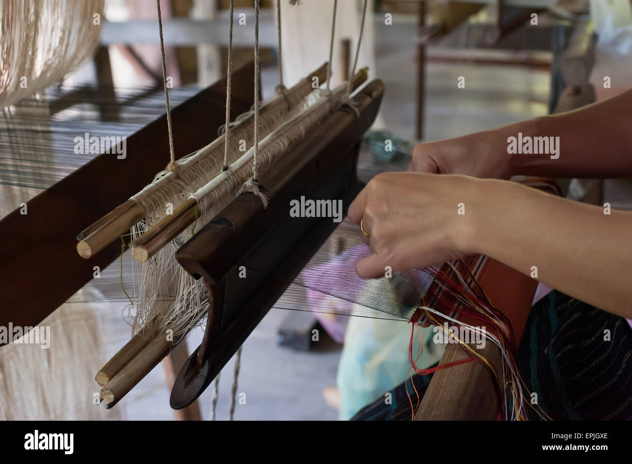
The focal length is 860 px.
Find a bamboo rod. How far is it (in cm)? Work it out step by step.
Location: (134, 210)
Edges: (77, 250), (327, 64)
Span in pixels = √((327 - 77)² + (250 - 64)²) = 312 px
Physical span ≈ 30.0 cm
Distance = focal length · physical span / span in pixels = 860 · 30.0 / 312 = 82.7 cm
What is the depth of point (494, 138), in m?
1.071
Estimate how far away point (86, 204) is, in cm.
102.9
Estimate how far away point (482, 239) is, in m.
0.837
